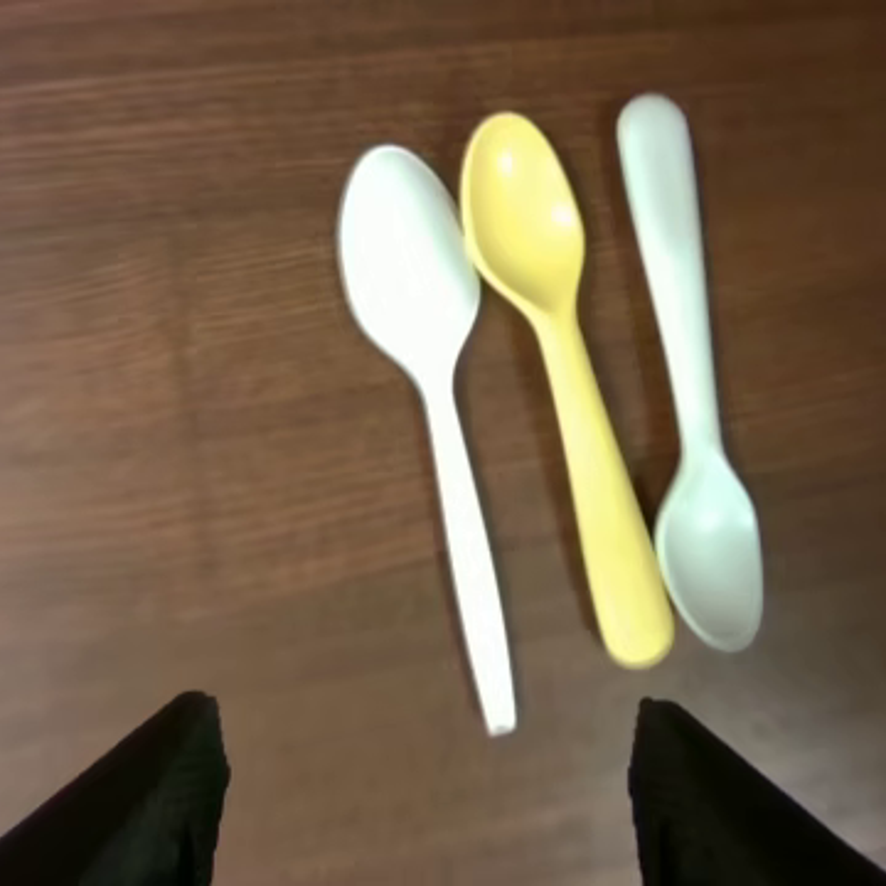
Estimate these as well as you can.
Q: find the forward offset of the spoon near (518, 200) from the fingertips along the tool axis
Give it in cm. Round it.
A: Approx. 15 cm.
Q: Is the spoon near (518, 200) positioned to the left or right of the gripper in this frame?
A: Right, no doubt.
